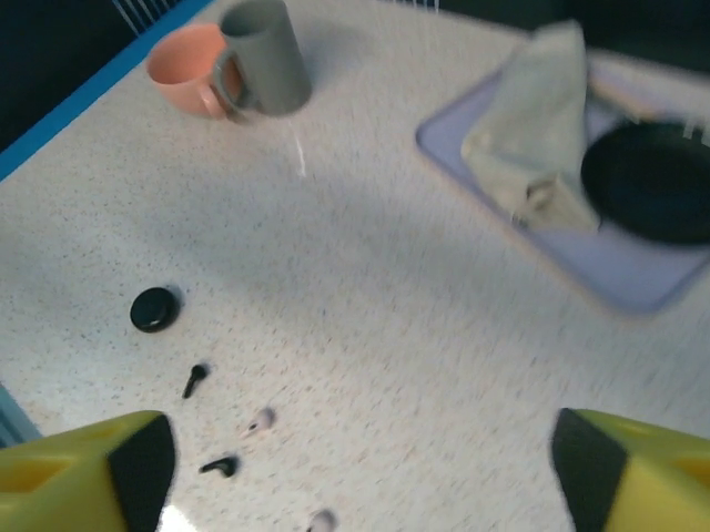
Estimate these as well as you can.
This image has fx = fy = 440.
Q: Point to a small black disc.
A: column 153, row 309
